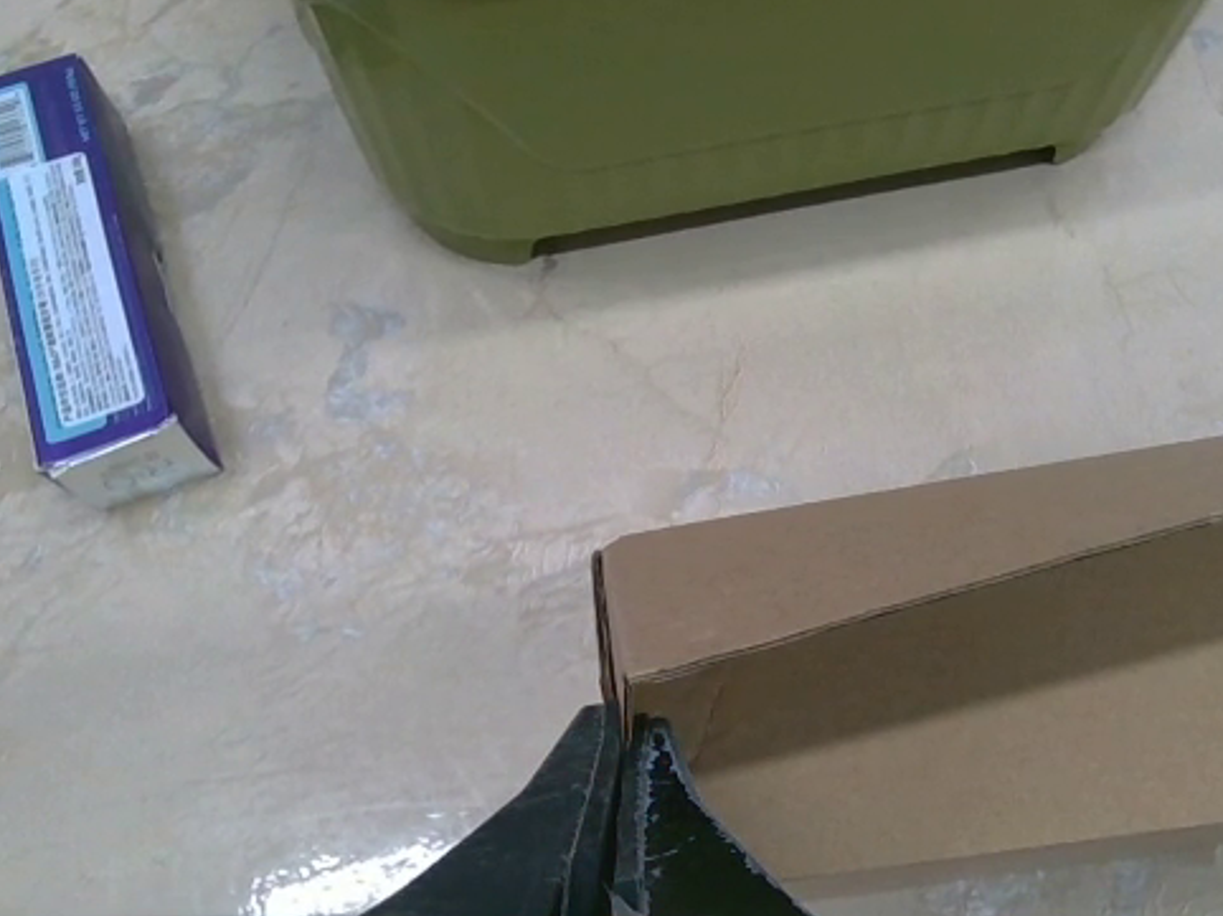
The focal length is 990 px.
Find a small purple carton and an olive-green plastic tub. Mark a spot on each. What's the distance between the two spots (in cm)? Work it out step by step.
Small purple carton: pixel (115, 404), depth ~ 34.6 cm
Olive-green plastic tub: pixel (531, 95), depth ~ 31.9 cm
Difference across the image ~ 17.9 cm
Depth difference = 34.6 - 31.9 = 2.7 cm
Distance = sqrt(difference across the image**2 + depth difference**2) = sqrt(17.9**2 + 2.7**2) = 18.1 cm
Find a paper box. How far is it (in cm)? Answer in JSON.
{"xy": [1209, 633], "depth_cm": 18.4}
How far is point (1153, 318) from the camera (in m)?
0.412
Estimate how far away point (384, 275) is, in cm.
41.3
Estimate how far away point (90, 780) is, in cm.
33.8
